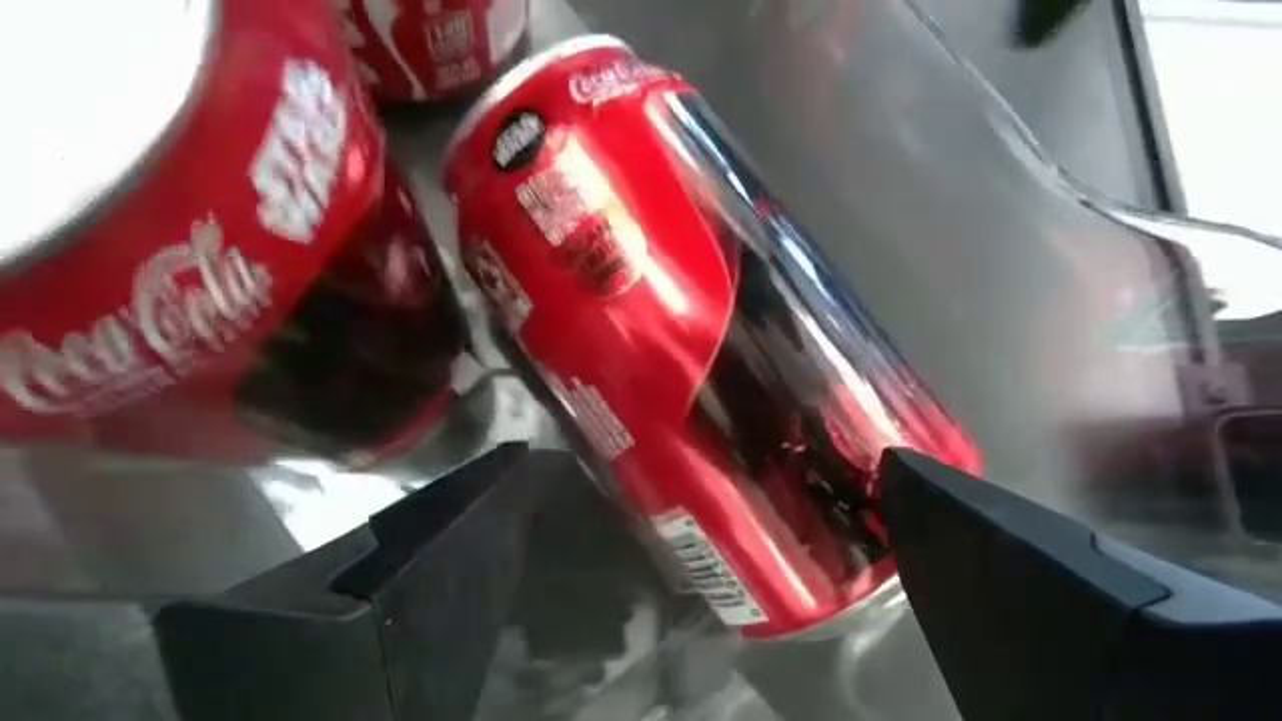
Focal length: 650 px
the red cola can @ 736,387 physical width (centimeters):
5.6
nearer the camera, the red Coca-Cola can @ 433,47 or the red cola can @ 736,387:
red cola can
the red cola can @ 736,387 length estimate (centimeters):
11.4
